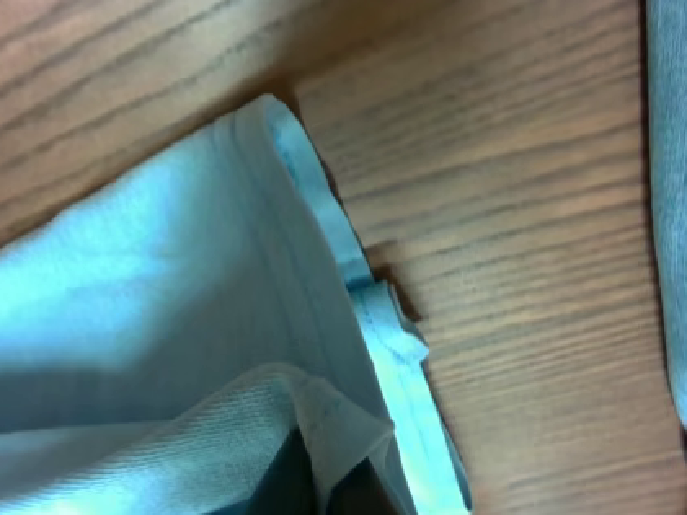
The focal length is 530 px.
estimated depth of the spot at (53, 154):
154 millimetres
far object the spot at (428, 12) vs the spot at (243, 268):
the spot at (243, 268)
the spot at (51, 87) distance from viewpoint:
143 millimetres
